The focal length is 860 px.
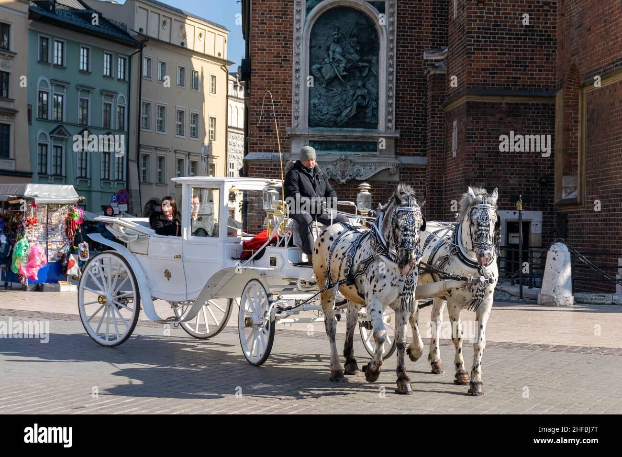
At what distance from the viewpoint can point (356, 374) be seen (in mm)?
9320

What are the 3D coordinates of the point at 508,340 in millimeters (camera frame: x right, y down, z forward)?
(2745, 1550, 11992)

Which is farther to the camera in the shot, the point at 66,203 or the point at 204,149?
the point at 204,149

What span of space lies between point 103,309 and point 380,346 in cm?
532

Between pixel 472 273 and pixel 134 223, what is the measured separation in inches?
200

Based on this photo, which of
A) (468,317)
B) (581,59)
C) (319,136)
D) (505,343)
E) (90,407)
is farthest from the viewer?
(319,136)

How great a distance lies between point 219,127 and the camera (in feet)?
219

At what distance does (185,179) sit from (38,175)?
41.2 meters

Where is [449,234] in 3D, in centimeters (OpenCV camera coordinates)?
(146, 7, 911)

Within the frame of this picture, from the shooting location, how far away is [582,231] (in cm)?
1978

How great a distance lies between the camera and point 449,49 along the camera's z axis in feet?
76.4

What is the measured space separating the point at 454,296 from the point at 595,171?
1200 centimetres

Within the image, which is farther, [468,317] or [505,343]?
[468,317]

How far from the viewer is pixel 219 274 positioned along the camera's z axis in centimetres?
1014

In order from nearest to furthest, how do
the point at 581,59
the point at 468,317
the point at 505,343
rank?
the point at 505,343 < the point at 468,317 < the point at 581,59

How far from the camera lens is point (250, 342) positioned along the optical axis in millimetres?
9781

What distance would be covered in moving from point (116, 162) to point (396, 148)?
35.0 metres

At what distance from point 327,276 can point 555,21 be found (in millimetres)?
15174

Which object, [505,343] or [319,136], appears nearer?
[505,343]

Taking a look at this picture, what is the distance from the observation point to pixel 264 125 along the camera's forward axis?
24156 mm

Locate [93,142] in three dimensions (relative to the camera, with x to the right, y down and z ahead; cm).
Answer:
(-1350, -536, 5366)

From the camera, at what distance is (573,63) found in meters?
20.7

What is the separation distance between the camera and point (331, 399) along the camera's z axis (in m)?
7.90
